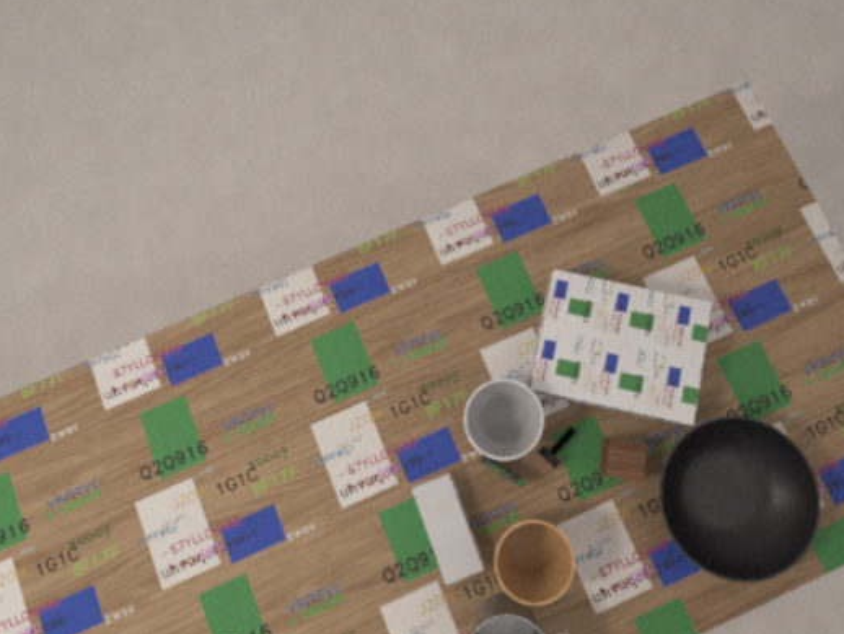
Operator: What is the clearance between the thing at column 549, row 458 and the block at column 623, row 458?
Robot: 1.4 inches.
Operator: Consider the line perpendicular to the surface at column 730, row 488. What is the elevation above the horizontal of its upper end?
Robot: 90 deg.
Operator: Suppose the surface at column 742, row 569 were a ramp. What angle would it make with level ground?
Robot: 57 deg.
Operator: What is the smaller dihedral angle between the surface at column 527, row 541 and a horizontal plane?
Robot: 0 deg.
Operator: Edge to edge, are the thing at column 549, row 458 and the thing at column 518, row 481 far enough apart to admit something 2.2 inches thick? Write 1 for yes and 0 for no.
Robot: 0
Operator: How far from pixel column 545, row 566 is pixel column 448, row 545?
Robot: 4.6 inches.
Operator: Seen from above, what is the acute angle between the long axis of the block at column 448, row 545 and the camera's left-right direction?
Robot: 69 deg.
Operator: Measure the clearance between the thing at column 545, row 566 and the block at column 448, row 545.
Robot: 0.9 inches.
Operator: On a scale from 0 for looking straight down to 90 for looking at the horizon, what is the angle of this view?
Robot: 11 deg.
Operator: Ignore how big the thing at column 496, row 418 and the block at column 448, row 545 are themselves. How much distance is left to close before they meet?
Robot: 2.1 inches.
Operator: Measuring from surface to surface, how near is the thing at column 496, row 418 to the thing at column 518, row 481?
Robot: 0.5 inches.
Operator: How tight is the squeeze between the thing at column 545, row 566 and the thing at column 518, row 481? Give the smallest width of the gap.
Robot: 1.4 inches.
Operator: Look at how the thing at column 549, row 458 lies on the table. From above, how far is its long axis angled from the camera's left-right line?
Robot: 46 deg.
